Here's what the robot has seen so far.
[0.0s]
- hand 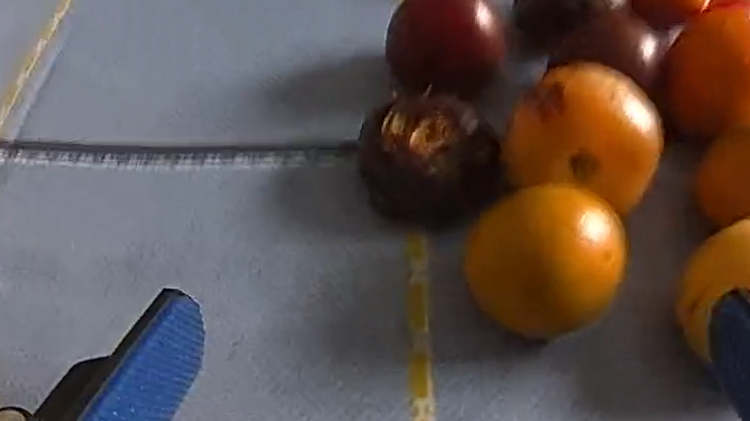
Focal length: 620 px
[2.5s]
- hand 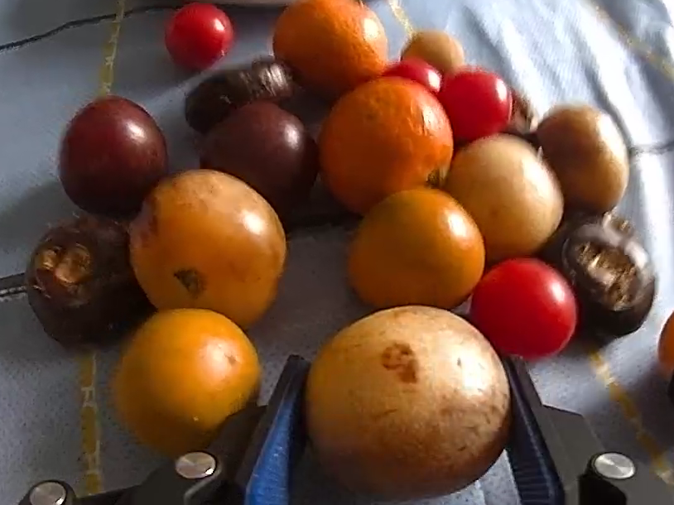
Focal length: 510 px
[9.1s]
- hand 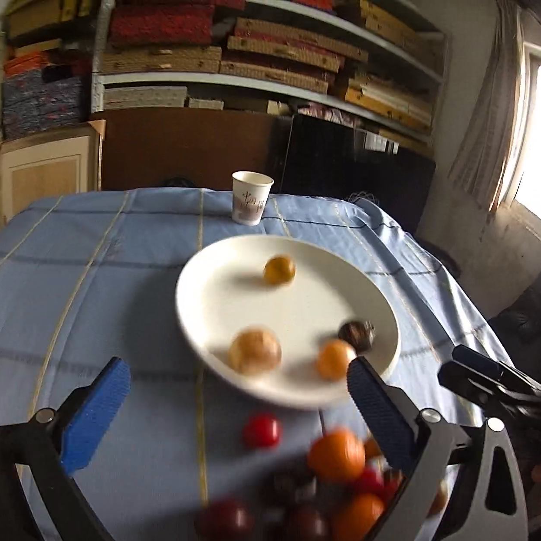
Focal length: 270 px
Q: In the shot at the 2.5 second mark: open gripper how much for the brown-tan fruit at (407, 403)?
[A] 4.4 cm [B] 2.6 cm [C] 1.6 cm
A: [A] 4.4 cm
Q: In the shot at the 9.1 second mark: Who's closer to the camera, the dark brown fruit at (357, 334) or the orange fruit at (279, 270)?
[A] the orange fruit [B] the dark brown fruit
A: [B] the dark brown fruit
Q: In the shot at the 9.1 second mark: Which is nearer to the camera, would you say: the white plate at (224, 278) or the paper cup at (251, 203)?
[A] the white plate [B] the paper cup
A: [A] the white plate
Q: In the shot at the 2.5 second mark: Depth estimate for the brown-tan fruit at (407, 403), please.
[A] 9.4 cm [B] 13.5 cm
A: [A] 9.4 cm
